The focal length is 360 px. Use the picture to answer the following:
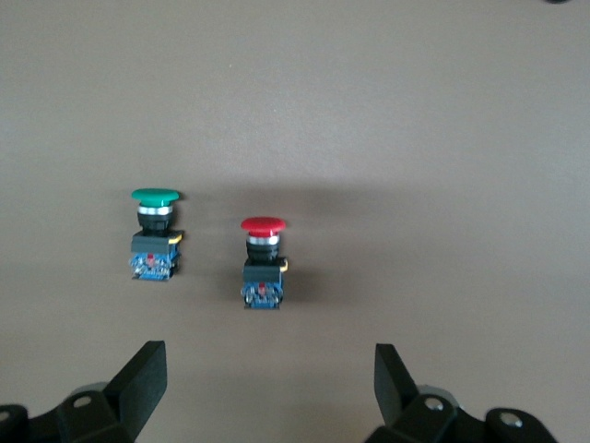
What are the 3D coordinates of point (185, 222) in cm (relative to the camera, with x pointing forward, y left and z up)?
(33.0, 10.3, 0.0)

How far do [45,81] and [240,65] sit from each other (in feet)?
0.561

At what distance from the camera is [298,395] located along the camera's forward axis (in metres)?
0.358

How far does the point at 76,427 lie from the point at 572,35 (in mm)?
419

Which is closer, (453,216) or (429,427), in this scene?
(429,427)

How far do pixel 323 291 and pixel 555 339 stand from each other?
235 millimetres

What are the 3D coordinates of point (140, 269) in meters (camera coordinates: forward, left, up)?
(0.309, 0.136, -0.041)

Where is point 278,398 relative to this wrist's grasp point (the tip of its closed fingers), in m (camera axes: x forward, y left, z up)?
(0.194, 0.008, -0.117)

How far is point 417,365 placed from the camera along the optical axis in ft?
1.156

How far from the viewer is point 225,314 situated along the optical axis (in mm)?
344

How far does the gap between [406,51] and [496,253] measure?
0.662 ft

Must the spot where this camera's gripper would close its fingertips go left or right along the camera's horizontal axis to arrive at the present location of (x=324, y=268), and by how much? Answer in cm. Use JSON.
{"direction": "right", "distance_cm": 3.7}

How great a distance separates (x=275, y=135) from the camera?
1.039 ft

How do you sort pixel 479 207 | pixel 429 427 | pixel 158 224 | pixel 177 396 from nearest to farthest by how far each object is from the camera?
pixel 429 427, pixel 158 224, pixel 479 207, pixel 177 396

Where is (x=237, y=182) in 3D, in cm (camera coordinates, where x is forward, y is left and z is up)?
(32.4, 5.4, 3.7)

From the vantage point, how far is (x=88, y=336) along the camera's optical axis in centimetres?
34.7

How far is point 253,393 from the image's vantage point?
1.173 feet

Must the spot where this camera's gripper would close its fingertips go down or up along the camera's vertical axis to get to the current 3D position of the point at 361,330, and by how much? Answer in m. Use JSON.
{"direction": "down", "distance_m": 0.045}

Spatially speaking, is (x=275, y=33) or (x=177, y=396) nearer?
(x=275, y=33)

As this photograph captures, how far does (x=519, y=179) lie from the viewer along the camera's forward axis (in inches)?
12.70

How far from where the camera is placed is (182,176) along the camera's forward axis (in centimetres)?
32.3

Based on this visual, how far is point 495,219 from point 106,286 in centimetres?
37.2

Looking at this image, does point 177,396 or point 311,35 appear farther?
point 177,396

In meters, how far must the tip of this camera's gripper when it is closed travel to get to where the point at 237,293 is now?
0.183

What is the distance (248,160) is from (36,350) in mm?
283

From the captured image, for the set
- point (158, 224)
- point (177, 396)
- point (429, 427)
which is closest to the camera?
point (429, 427)

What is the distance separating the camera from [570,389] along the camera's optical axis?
0.357m
